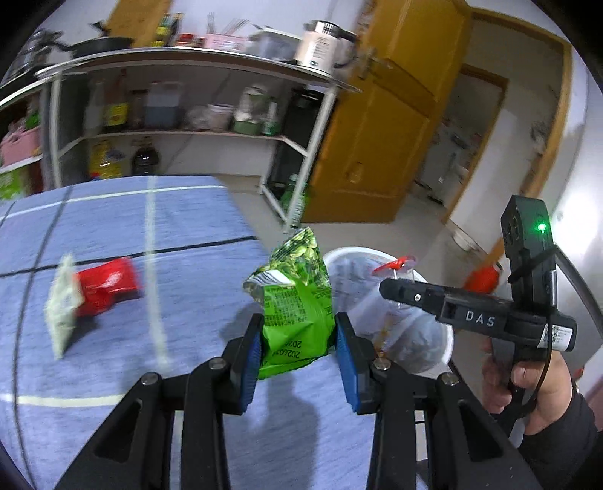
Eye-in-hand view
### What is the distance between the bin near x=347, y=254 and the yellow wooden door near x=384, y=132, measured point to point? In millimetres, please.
~1003 mm

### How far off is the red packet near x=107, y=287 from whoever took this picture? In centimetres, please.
~15.2 cm

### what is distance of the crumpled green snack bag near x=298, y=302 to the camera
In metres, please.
~0.110 m

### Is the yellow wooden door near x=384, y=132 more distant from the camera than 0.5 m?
yes

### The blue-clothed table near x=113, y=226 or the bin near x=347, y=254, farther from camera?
the bin

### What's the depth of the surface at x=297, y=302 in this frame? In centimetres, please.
~10.9 cm

